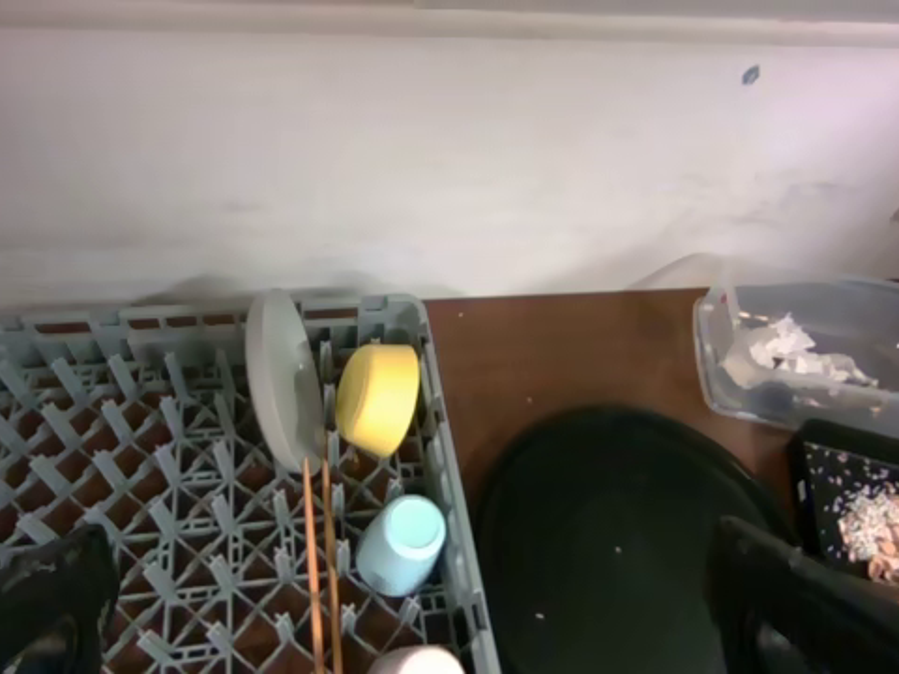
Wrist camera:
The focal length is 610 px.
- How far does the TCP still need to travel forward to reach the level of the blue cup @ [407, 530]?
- Approx. 12.8 in.
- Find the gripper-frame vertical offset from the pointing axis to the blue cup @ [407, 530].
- 12.0 in down.
